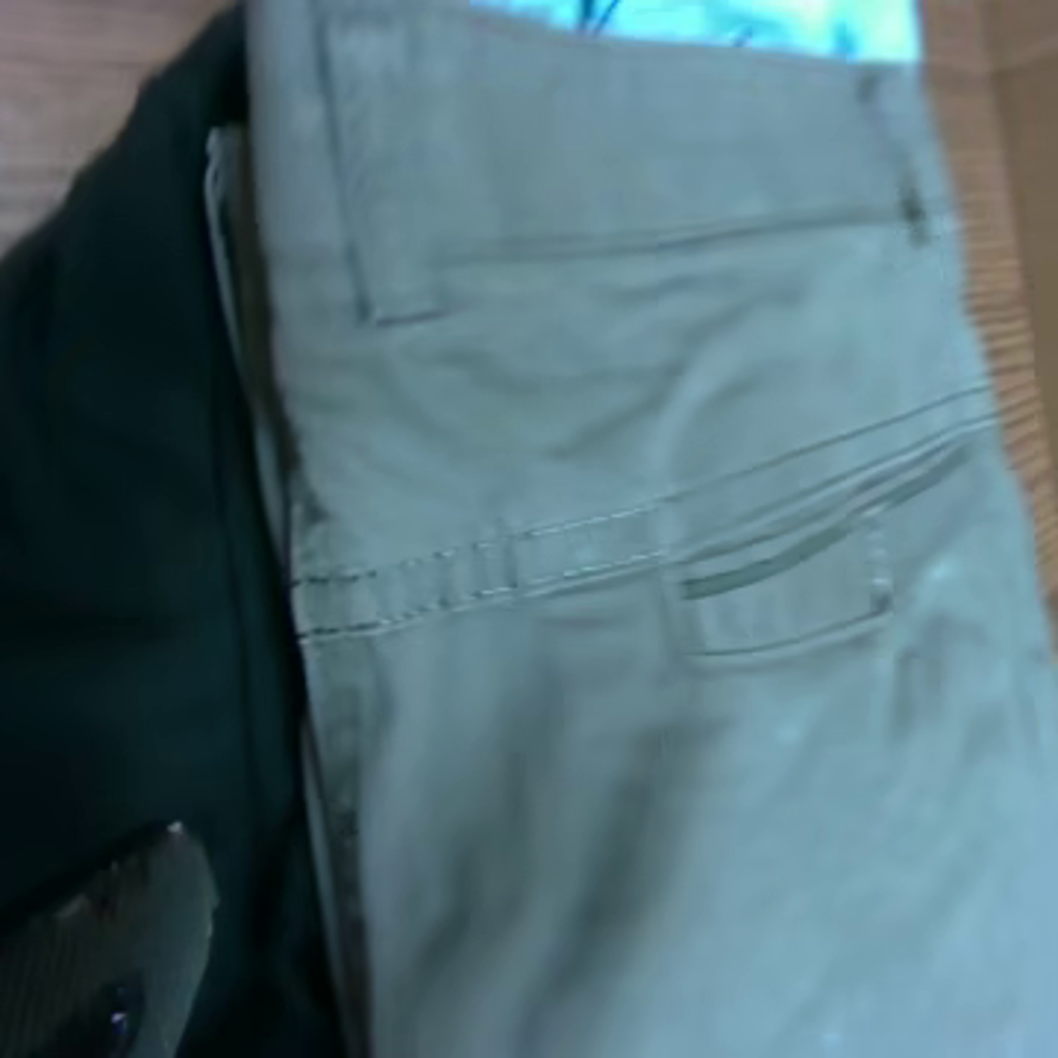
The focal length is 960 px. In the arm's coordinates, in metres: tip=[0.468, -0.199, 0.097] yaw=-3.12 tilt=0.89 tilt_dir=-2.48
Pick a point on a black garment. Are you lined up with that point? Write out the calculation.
Black garment: at (7, 662)
Going straight down, the gripper lands at: (321, 770)
Offset right in the picture ≈ -0.037 m
Offset up in the picture ≈ 0.017 m
Picture right, in the arm's axes = (cos(yaw), sin(yaw)) = (cos(-3.12), sin(-3.12)) = (-1.000, -0.022)
Picture up, in the arm's axes = (-sin(yaw), cos(yaw)) = (0.022, -1.000)
Move = offset right × picture right + offset up × picture up = -0.037 × (-1.000, -0.022) + 0.017 × (0.022, -1.000) = (0.037, -0.016) m
New position = tip + move = (0.468, -0.199) + (0.037, -0.016) = (0.505, -0.215) m
Length of the move = √(0.037² + (-0.016)²) = 0.040 m
Lined up (within 0.02 m)? 0.040 ≥ 0.02, so no
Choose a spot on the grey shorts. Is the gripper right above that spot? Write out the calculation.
Grey shorts: at (706, 792)
Going straight down, the gripper lands at: (321, 770)
Offset right in the picture ≈ 0.070 m
Offset up in the picture ≈ -0.012 m
Picture right, in the arm's axes = (cos(yaw), sin(yaw)) = (cos(-3.12), sin(-3.12)) = (-1.000, -0.022)
Picture up, in the arm's axes = (-sin(yaw), cos(yaw)) = (0.022, -1.000)
Move = offset right × picture right + offset up × picture up = 0.070 × (-1.000, -0.022) + (-0.012) × (0.022, -1.000) = (-0.070, 0.010) m
New position = tip + move = (0.468, -0.199) + (-0.070, 0.010) = (0.398, -0.189) m
Length of the move = √((-0.070)² + 0.010²) = 0.071 m
Lined up (within 0.02 m)? 0.071 ≥ 0.02, so no
